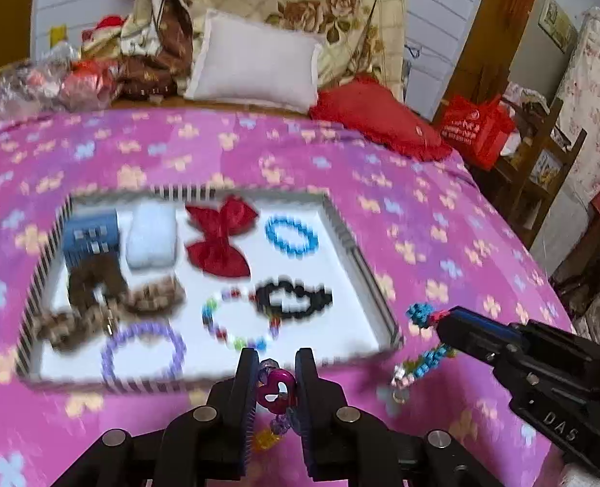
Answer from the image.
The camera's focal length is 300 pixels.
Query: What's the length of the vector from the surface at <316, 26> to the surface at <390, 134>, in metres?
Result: 0.534 metres
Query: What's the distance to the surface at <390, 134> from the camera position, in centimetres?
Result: 73.7 centimetres
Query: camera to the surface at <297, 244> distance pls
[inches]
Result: 13.9 inches
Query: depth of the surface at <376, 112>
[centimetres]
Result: 76.4 centimetres
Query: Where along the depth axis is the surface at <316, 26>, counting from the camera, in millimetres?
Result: 862 millimetres
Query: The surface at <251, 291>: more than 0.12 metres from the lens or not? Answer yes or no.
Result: yes
